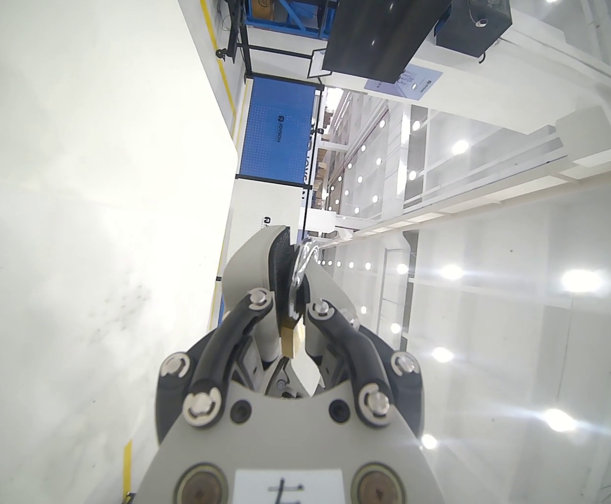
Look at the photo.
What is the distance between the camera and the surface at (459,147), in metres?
6.504 metres or so.
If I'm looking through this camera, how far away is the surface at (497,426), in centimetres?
Looks like 581.6 centimetres.
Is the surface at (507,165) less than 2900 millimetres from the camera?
No
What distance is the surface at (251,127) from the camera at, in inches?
I'd say 123.3 inches.
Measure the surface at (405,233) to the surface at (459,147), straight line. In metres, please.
That's roughly 3.439 metres.
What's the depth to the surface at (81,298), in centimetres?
The camera is 19.0 centimetres from the surface at (81,298).
